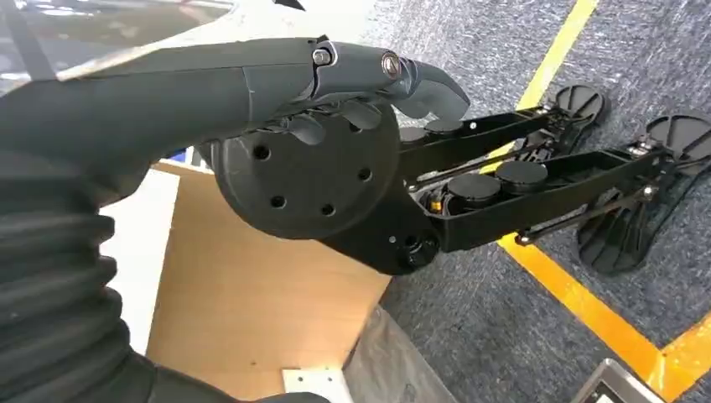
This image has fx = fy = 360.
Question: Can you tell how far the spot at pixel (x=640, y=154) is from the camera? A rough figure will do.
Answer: 46 centimetres

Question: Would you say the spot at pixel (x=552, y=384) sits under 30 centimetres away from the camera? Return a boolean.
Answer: false

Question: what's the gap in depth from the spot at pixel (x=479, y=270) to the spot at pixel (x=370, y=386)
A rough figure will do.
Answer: 25 centimetres

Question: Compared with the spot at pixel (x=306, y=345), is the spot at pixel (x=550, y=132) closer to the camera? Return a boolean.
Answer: true

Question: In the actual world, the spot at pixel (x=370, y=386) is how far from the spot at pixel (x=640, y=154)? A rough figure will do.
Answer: 86 centimetres

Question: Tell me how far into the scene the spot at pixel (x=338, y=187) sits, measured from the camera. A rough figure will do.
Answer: 22 centimetres

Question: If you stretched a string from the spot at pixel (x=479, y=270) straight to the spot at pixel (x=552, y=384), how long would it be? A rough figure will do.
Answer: 24 centimetres

